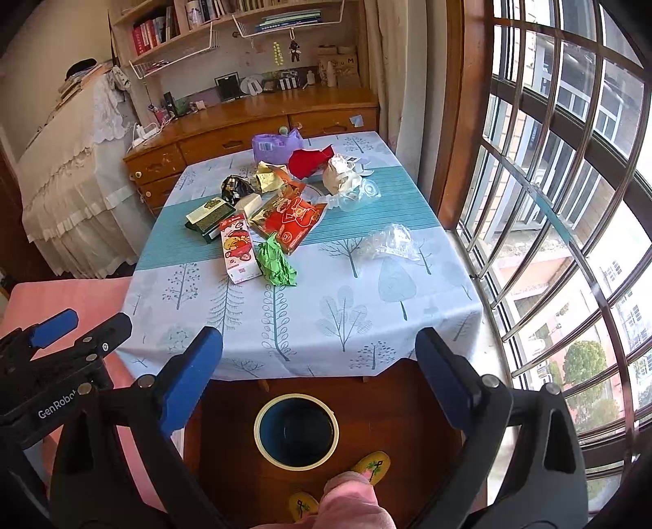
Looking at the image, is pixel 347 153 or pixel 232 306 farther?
pixel 347 153

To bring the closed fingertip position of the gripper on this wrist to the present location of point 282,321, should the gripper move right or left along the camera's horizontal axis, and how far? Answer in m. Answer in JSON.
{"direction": "left", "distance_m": 0.061}

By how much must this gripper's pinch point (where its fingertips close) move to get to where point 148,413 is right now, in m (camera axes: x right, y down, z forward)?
(-0.048, 0.006, -0.083)

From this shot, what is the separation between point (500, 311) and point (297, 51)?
157.6 centimetres

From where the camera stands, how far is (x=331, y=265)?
1.417ft

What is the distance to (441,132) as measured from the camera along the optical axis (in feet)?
2.052

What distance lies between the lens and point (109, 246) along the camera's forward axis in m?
1.285

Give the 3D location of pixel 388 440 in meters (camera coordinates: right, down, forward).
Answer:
(0.239, 0.642, 0.685)

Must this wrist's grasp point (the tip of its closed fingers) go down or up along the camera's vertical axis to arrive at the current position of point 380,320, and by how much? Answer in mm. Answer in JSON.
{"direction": "down", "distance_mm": 56}

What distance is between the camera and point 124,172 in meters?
1.098

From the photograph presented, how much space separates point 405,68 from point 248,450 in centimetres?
138.3

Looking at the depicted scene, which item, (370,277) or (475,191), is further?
(475,191)

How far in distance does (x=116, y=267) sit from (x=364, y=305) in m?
1.863

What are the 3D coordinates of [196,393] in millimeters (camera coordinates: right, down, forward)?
(-45, 49, 72)

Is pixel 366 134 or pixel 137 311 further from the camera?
pixel 366 134

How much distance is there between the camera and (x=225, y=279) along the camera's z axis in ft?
1.451

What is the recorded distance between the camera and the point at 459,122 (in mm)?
522

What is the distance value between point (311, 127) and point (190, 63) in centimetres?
104.0

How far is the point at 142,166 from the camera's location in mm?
1008

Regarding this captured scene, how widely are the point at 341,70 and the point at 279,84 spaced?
0.387 metres

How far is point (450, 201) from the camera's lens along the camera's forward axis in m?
0.787

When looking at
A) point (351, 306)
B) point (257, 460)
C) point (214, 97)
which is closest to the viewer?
point (351, 306)

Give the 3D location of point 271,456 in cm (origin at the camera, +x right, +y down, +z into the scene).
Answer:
(-14.5, 58.3, 55.5)

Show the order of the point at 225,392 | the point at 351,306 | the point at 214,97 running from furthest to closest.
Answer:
the point at 214,97 > the point at 225,392 > the point at 351,306

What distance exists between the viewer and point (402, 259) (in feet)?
1.395

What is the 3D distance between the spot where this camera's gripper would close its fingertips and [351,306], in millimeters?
259

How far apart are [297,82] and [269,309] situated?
4.568 feet
